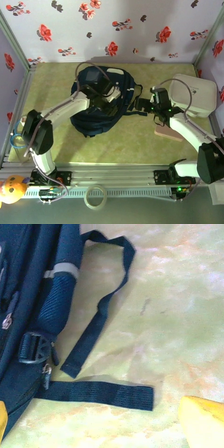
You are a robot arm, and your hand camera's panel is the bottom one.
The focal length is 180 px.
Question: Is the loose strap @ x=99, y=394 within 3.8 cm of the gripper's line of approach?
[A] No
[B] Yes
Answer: [A] No

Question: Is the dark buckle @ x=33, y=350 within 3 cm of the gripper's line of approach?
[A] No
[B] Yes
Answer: [A] No

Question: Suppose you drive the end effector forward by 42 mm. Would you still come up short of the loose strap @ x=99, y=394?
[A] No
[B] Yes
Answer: [B] Yes

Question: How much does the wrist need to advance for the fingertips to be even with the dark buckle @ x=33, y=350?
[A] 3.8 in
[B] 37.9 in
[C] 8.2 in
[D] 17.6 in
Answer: [A] 3.8 in

